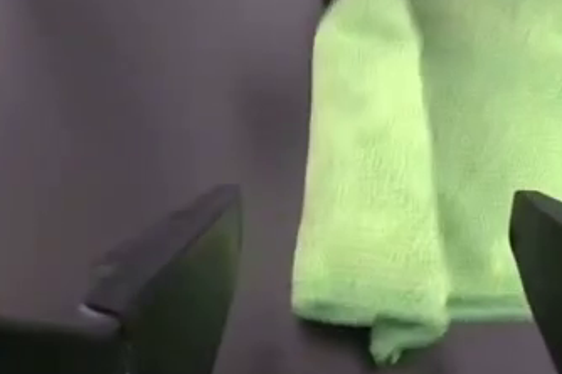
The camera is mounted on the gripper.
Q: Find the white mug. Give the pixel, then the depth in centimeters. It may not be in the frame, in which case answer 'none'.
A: none
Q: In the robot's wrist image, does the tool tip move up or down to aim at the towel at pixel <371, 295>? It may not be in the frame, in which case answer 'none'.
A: down
